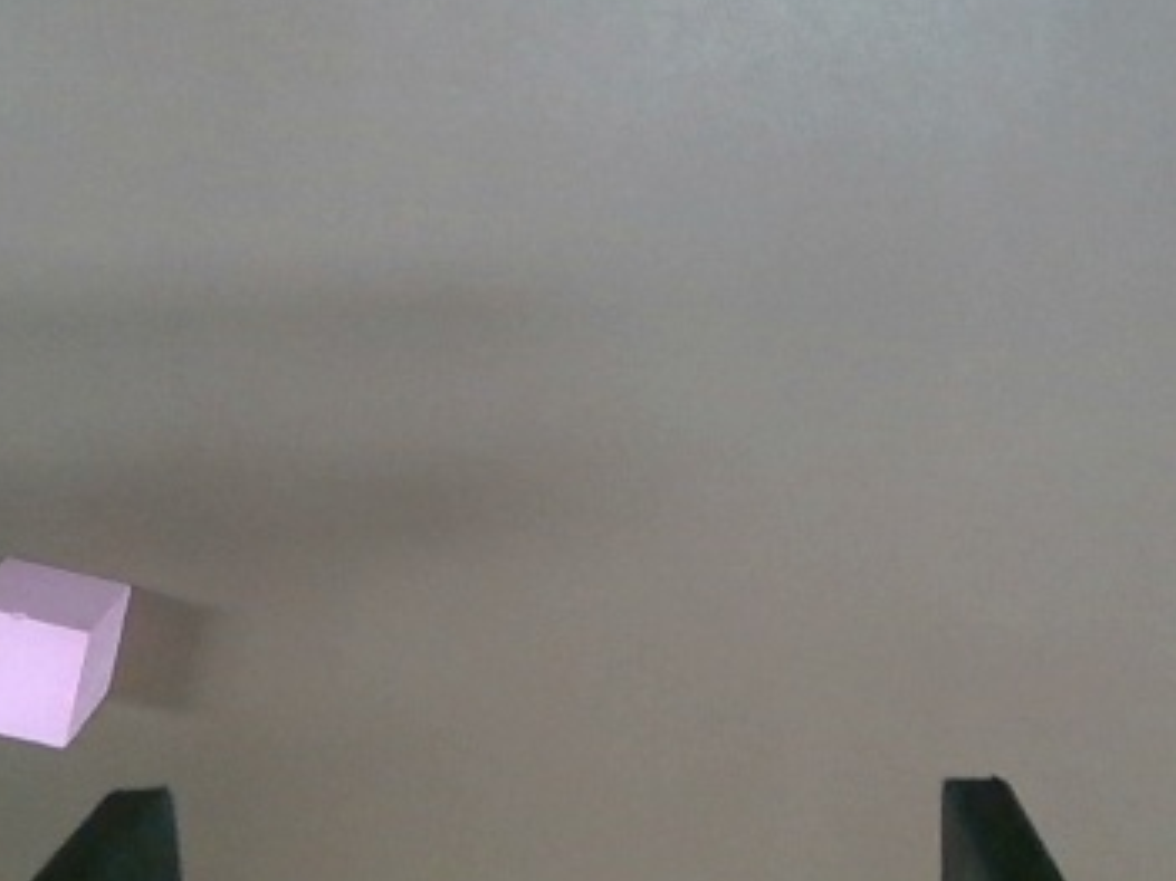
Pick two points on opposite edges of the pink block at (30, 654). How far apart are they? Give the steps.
True span ~ 7.9 cm
Edge pixels: (12, 734), (50, 568)
Apparent span = sqrt((50 - 12)**2 + (734 - 568)**2) = 170 px
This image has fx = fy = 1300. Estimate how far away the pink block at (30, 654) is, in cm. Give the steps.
Depth = focal length * true span / apparent span = 1300 * 7.9 / 170 = 60.4 cm
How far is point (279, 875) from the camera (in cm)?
68.3
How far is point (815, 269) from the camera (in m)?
0.631
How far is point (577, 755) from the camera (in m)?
0.675
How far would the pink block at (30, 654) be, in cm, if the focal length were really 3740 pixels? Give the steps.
Depth = focal length * true span / apparent span = 3740 * 7.9 / 170 = 173.8 cm
